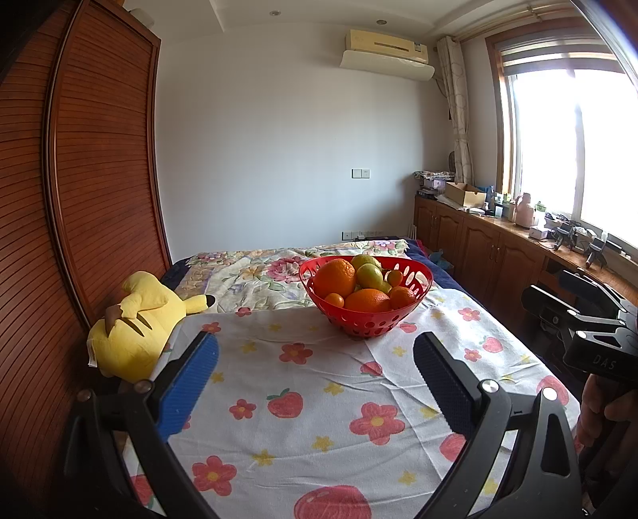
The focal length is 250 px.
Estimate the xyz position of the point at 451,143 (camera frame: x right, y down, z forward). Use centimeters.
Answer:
(140.4, -125.9, 204.2)

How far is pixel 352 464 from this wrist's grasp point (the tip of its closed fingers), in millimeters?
204

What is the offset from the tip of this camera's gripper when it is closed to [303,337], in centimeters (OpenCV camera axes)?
(-2.4, 9.3, 29.0)

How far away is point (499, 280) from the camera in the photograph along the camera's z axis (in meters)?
1.262

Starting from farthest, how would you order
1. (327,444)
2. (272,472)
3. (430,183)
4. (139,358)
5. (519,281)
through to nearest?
(430,183), (519,281), (139,358), (327,444), (272,472)

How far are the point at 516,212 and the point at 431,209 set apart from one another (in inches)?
33.03

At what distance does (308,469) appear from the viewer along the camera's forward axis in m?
0.199

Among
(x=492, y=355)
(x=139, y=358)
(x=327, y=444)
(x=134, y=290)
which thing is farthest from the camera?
(x=134, y=290)

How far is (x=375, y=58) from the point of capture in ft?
4.731

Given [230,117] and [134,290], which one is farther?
[230,117]

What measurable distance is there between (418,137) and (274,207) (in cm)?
153.4

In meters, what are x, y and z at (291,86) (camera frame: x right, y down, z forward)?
(-0.219, -1.519, 1.676)

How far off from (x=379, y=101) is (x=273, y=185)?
4.097ft

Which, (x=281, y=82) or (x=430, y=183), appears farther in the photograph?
(x=430, y=183)

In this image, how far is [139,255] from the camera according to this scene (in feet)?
2.983

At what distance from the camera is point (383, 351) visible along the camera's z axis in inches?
14.88

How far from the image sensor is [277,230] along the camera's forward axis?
87.04 inches

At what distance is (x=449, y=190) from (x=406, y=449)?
2.018 m

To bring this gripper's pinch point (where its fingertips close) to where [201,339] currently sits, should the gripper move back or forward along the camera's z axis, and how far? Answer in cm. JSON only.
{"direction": "back", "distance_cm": 3.3}

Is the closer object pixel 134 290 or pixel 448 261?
pixel 134 290

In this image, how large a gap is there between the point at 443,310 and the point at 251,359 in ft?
1.297

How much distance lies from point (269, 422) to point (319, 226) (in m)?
2.072

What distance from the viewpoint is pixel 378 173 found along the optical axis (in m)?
2.111

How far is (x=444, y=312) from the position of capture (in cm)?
46.4

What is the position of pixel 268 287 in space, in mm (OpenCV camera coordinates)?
(-228, 105, 1125)

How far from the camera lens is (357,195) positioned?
2.180 meters

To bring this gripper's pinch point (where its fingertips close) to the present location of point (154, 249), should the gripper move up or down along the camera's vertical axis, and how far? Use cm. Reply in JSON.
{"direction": "up", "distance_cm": 11.5}
